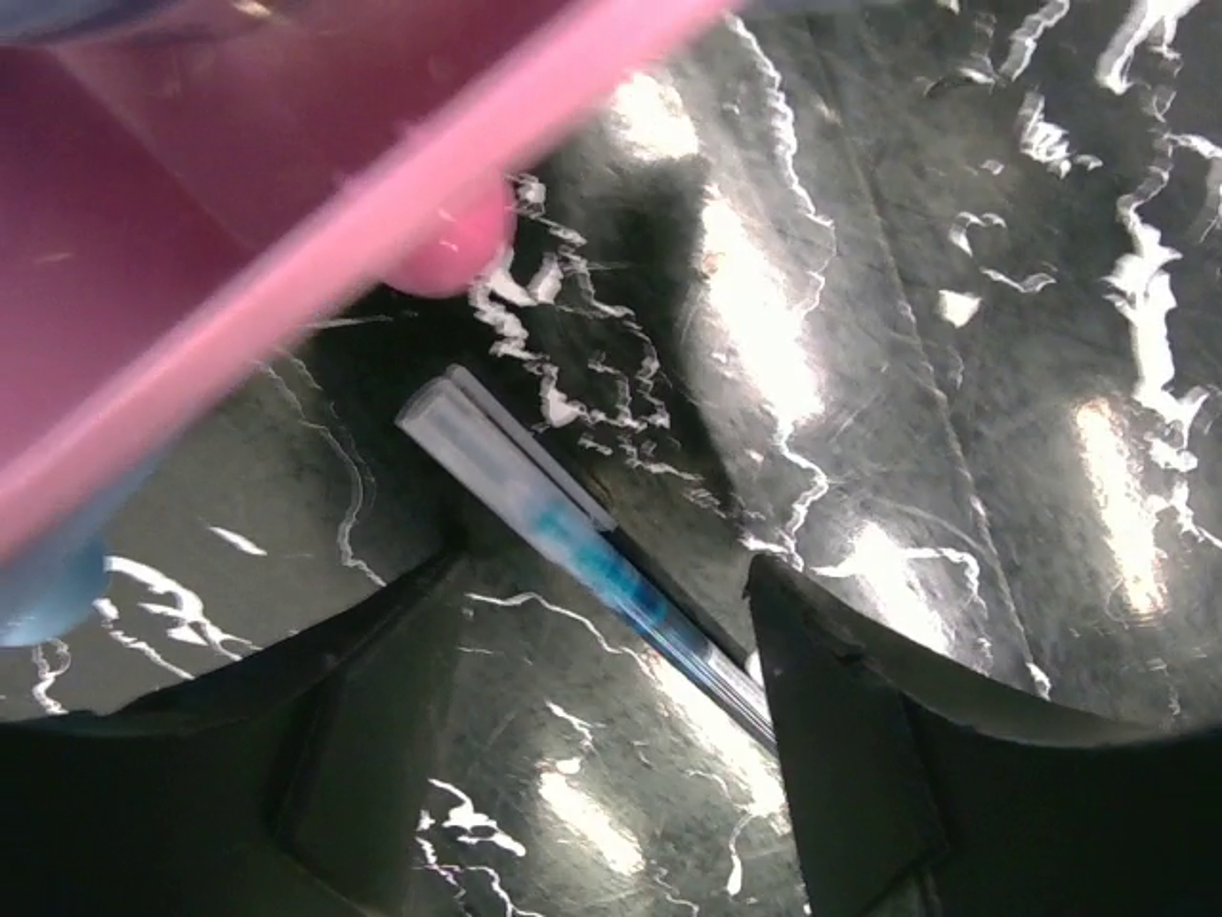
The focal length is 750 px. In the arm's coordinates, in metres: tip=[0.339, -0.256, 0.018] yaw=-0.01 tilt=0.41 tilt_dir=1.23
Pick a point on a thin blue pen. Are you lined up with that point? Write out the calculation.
Thin blue pen: pixel (556, 526)
Where the gripper would land: (604, 562)
Gap right in the picture ≈ -0.009 m
Gap up in the picture ≈ 0.011 m
Picture right, in the arm's axes = (cos(yaw), sin(yaw)) = (cos(-0.01), sin(-0.01)) = (1.000, -0.010)
Picture up, in the arm's axes = (-sin(yaw), cos(yaw)) = (0.010, 1.000)
Move = gap right · picture right + gap up · picture up = -0.009 · (1.000, -0.010) + 0.011 · (0.010, 1.000) = (-0.009, 0.011) m
Goal = tip + move = (0.339, -0.256) + (-0.009, 0.011) = (0.330, -0.245) m
Length of the move = √((-0.009)² + 0.011²) = 0.014 m
Lined up (within 0.02 m)? 0.014 < 0.02, so yes
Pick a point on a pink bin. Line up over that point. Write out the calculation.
Pink bin: pixel (231, 213)
Where the gripper would land: (604, 562)
Gap right in the picture ≈ -0.057 m
Gap up in the picture ≈ 0.067 m
Picture right, in the arm's axes = (cos(yaw), sin(yaw)) = (cos(-0.01), sin(-0.01)) = (1.000, -0.010)
Picture up, in the arm's axes = (-sin(yaw), cos(yaw)) = (0.010, 1.000)
Move = gap right · picture right + gap up · picture up = -0.057 · (1.000, -0.010) + 0.067 · (0.010, 1.000) = (-0.056, 0.068) m
Goal = tip + move = (0.339, -0.256) + (-0.056, 0.068) = (0.283, -0.188) m
Length of the move = √((-0.056)² + 0.068²) = 0.088 m
Lined up before the move (within 0.02 m)? 0.088 ≥ 0.02, so no
